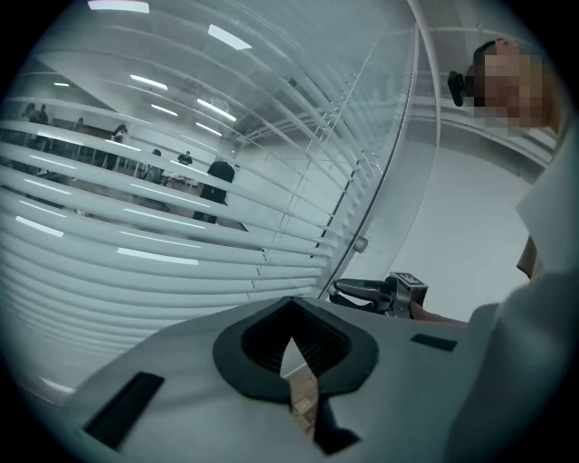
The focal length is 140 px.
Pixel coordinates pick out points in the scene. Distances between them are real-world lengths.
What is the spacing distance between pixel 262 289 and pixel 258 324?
0.486 ft

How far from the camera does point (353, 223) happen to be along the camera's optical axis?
26.6 centimetres

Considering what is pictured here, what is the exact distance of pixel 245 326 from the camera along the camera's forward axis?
6.1 cm

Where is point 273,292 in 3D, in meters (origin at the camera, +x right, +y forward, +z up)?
(-0.028, 0.223, -0.105)

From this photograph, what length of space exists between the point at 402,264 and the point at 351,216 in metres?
1.193

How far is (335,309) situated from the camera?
0.081 meters

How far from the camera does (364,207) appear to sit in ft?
0.854

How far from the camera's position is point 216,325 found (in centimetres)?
6.0

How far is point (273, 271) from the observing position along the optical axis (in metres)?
0.208

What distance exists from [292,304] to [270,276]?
11.7cm

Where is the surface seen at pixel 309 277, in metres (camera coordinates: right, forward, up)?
(0.041, 0.270, -0.093)

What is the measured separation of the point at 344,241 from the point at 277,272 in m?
0.153

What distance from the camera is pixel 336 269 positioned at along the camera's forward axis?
0.927 feet

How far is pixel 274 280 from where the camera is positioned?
0.216 metres

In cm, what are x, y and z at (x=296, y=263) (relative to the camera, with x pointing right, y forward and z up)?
(1.1, 23.0, -5.5)

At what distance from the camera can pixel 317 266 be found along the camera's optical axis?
0.881ft
